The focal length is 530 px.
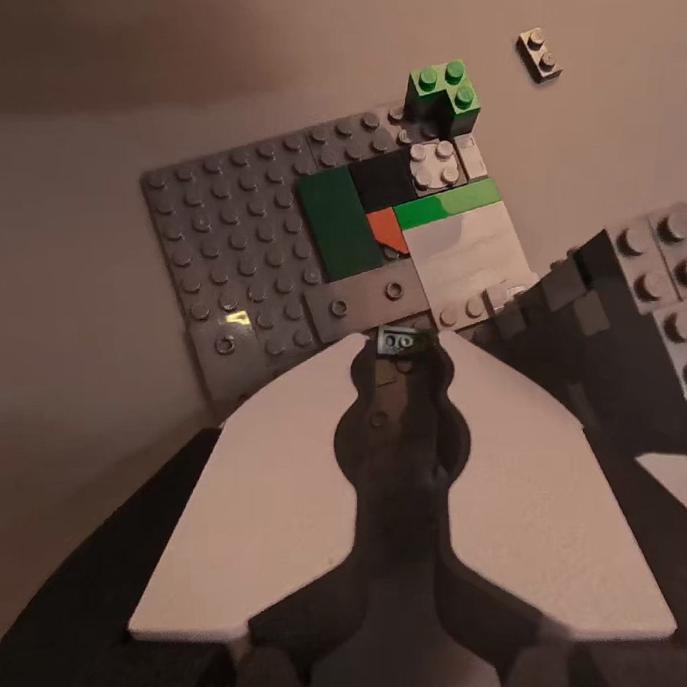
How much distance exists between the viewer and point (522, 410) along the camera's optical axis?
0.315ft

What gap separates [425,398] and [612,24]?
14.2 cm

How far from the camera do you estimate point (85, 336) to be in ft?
0.513

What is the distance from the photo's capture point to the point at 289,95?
17.0 centimetres

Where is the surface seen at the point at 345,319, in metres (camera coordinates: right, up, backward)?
(0.002, 0.006, -0.150)

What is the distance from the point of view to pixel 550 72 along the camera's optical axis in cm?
16.8

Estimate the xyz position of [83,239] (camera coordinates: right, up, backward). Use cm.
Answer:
(-7.1, 2.8, -16.2)

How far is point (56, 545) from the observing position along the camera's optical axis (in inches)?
5.72

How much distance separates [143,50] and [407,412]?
0.134 m

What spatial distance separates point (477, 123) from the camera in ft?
0.550

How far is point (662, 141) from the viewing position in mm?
166

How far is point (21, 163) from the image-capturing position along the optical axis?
0.166 m

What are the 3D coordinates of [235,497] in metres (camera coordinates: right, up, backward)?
(-0.016, -0.024, -0.082)

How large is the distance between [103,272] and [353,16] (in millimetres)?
110

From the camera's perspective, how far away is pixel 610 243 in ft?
0.281
